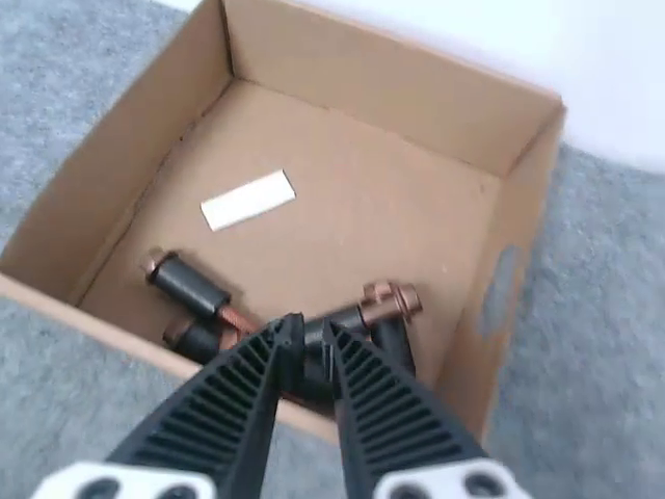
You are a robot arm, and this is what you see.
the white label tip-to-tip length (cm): 5.2
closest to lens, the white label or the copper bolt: copper bolt
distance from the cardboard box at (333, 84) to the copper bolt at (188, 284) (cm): 14.6
